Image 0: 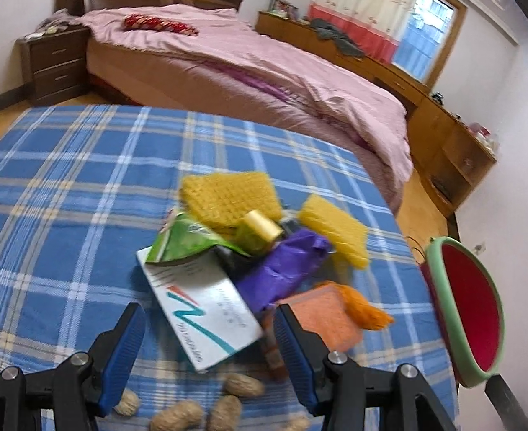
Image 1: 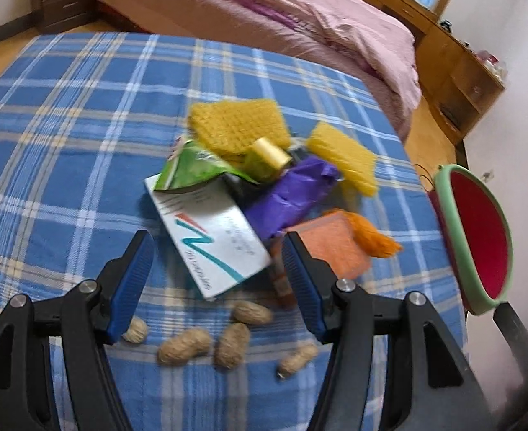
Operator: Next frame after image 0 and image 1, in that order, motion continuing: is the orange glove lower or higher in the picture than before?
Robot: higher
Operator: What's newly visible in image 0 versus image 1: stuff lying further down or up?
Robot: up
